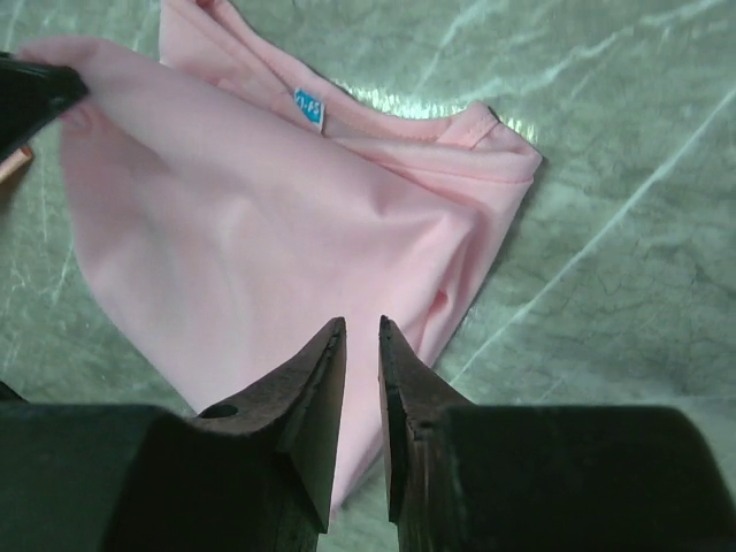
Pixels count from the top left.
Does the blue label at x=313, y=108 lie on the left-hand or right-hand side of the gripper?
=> left
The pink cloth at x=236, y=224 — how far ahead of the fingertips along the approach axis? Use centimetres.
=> 9.4
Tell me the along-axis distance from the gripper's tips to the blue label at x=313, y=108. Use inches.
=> 5.2
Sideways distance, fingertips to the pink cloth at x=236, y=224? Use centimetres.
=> left 7.1
